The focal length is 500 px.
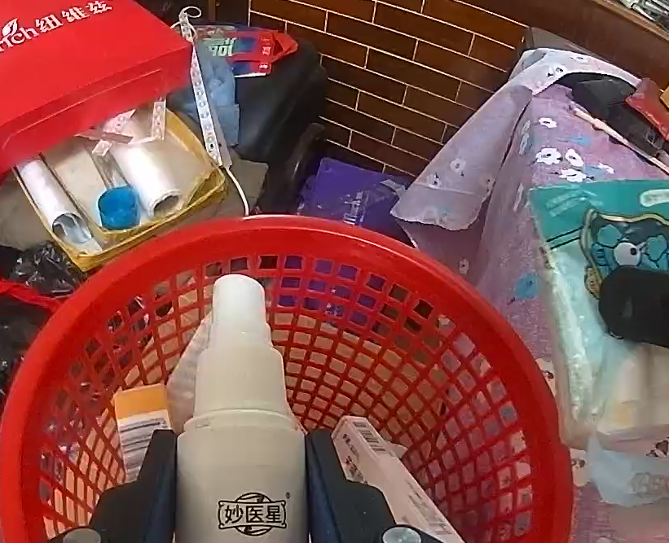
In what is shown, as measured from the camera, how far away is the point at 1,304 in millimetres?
557

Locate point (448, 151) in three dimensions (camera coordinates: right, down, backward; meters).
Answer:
(0.141, -0.146, -0.585)

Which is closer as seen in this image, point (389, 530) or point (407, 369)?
point (389, 530)

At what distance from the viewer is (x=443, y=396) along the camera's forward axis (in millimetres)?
227

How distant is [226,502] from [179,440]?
0.067 ft

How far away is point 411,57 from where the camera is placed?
93.4cm

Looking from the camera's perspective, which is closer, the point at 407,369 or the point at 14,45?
the point at 407,369

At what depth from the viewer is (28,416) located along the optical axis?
0.439 ft

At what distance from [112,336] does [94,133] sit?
538mm

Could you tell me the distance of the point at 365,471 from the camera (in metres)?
0.220

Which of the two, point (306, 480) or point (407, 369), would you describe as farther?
point (407, 369)

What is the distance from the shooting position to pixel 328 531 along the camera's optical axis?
0.082 m

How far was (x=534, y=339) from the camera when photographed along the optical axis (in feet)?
0.843

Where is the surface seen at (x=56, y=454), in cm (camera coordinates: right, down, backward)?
(-9.6, 6.4, -14.7)

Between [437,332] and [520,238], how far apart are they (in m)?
0.143

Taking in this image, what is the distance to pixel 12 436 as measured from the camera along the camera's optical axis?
0.414 feet

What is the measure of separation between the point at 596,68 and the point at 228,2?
0.858 m

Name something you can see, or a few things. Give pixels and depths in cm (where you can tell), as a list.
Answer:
- orange box (142, 417)
- white spray bottle (242, 506): 8.9 cm
- pack (581, 330): 12.6 cm
- red mesh basket (450, 360)
- red Nilrich bag (50, 50): 57.1 cm
- white carton (397, 490)
